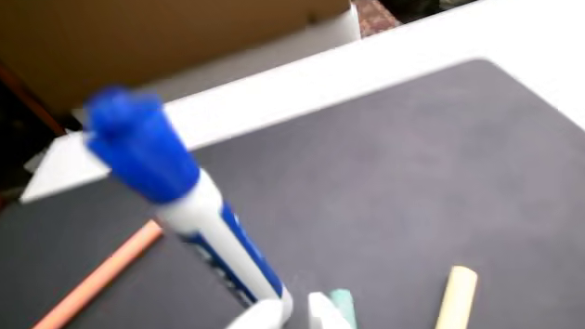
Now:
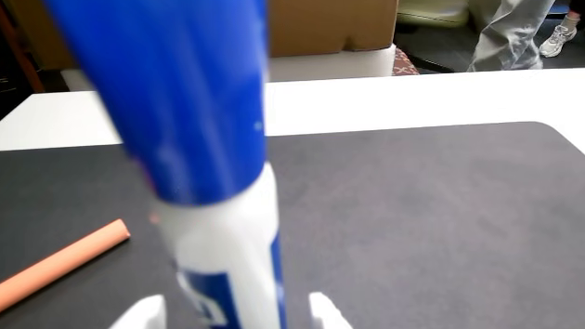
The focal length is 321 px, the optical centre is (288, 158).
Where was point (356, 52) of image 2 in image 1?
[321, 22]
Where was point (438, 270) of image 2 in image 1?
[388, 202]
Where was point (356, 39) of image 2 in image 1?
[316, 13]
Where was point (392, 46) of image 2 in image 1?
[352, 6]
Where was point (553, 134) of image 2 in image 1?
[487, 65]
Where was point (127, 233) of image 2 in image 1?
[160, 228]
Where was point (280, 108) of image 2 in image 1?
[258, 101]
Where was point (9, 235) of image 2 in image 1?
[78, 253]
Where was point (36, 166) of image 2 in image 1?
[81, 198]
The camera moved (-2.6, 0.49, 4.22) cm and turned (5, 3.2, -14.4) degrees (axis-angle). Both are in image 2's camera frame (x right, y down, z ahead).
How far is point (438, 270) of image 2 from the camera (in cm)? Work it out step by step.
In image 1: (388, 202)
Lens distortion: small
Corrected for the turn = (388, 202) rotated by (-5, -3.2, 14.4) degrees = (353, 251)
Parallax in x = 353 - 438 = -85 px
Pixels from centre = 353 - 288 = 65 px
Depth = (focal length · move right - pixels from centre · move ahead) / parallax = (321 · (-2.6) - 65 · 4.22) / (-85) = (-834.6 - 274.3) / (-85) = -1108.9 / (-85) = 13.0 cm
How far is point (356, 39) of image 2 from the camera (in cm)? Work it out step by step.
In image 1: (316, 13)
Lens distortion: small
Corrected for the turn = (316, 13) rotated by (-5, -3.2, 14.4) degrees = (328, 55)
Parallax in x = 328 - 356 = -28 px
Pixels from centre = 328 - 288 = 40 px
Depth = (focal length · move right - pixels from centre · move ahead) / parallax = (321 · (-2.6) - 40 · 4.22) / (-28) = (-834.6 - 168.8) / (-28) = -1003.4 / (-28) = 35.8 cm
